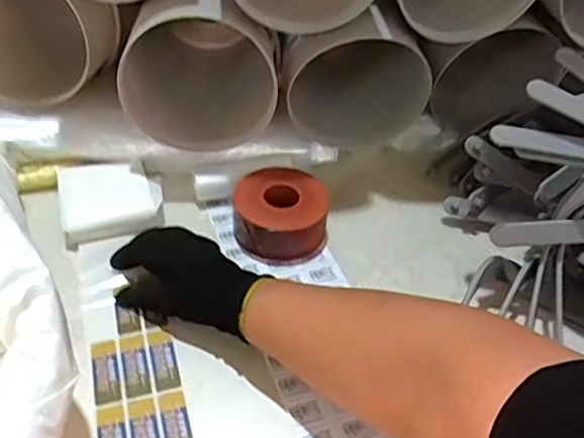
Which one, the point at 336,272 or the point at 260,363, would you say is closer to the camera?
the point at 260,363

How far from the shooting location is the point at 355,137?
740mm

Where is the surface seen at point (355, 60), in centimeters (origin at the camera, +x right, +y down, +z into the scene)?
(6.9, -17.5, 63.1)

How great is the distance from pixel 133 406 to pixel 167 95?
0.47 meters

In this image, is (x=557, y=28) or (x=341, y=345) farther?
(x=557, y=28)

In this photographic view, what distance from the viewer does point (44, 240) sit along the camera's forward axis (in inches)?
23.12

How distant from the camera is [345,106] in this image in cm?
70.1

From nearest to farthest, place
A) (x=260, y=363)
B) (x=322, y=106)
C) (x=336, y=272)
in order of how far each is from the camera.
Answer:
(x=260, y=363) < (x=336, y=272) < (x=322, y=106)

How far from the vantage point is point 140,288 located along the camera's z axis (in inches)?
20.90

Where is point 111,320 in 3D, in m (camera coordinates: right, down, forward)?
(-0.163, 0.092, 0.520)

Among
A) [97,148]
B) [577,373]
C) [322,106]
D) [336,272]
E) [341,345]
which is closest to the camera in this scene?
[577,373]

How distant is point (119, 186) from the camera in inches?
24.41

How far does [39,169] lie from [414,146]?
451mm

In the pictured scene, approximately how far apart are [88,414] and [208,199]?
0.861 ft

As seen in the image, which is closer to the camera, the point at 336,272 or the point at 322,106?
the point at 336,272

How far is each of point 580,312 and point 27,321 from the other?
0.48 meters

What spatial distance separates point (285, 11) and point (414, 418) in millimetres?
442

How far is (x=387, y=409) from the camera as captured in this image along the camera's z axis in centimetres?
38.1

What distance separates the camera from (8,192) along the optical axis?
551 mm

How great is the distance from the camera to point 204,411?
462mm

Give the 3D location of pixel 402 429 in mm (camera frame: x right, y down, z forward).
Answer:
(73, 140, 381)

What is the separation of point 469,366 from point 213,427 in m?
0.22

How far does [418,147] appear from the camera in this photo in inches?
29.33
